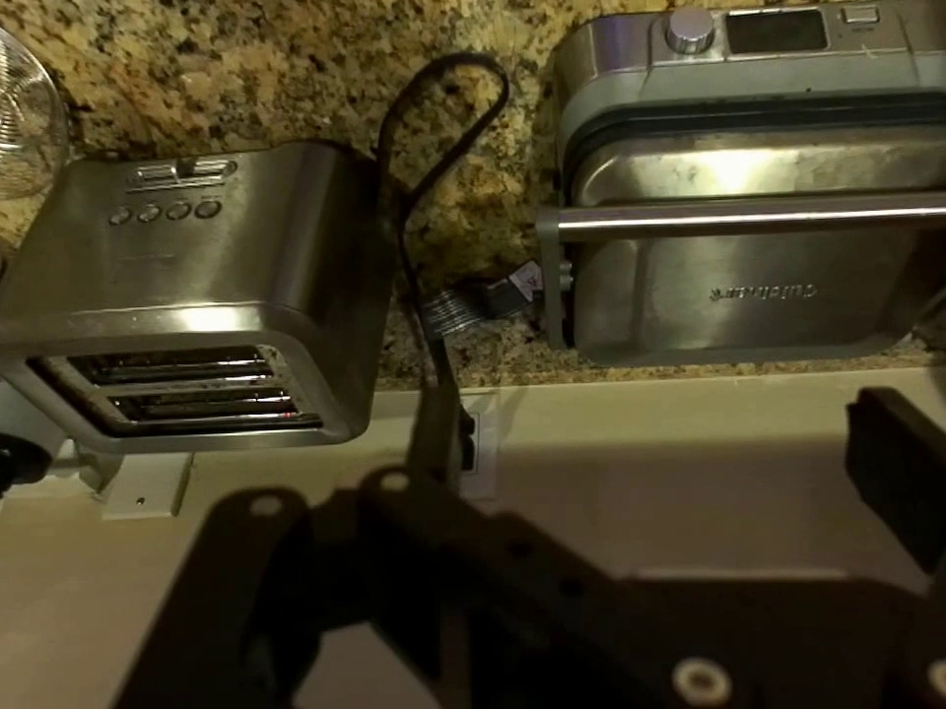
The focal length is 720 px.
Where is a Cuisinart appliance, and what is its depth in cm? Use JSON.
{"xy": [179, 326], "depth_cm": 49.7}
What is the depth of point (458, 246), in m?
0.709
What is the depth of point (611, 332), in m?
0.588
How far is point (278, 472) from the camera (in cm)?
68.3
